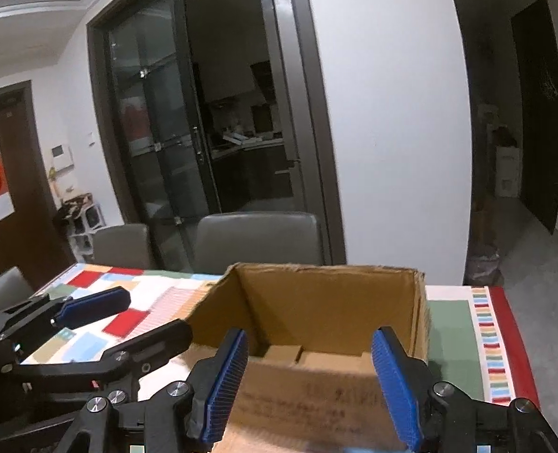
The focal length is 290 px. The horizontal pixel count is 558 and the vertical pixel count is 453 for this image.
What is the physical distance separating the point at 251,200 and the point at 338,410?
3.55 m

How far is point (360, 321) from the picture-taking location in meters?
0.34

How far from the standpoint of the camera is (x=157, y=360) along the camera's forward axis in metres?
0.12

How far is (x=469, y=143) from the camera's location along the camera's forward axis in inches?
38.05

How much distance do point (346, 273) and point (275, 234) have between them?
369 mm

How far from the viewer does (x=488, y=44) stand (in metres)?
2.17

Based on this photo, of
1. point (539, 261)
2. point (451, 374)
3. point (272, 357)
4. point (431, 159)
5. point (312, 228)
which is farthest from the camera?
point (539, 261)

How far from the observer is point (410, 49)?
0.91 m

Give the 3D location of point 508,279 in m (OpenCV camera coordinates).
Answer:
(1.440, 0.308, 1.403)

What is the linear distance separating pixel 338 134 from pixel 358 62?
1.073 feet

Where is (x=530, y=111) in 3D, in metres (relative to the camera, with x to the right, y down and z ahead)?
(2.422, -1.247, 1.917)

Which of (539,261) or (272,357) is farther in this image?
(539,261)

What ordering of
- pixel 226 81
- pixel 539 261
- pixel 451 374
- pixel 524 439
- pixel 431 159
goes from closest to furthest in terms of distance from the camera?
pixel 524 439, pixel 451 374, pixel 431 159, pixel 539 261, pixel 226 81

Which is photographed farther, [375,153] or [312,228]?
[375,153]

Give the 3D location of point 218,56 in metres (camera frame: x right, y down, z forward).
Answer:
(-0.832, -2.214, 3.290)

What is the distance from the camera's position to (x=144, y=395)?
0.36m

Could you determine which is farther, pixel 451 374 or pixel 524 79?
pixel 524 79

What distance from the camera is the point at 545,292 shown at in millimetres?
1177

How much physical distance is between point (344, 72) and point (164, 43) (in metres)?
1.11

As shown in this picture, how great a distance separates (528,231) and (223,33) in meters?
4.01

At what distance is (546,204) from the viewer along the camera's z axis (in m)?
1.80

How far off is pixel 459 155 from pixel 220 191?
2.71 metres

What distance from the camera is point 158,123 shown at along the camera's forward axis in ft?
5.34
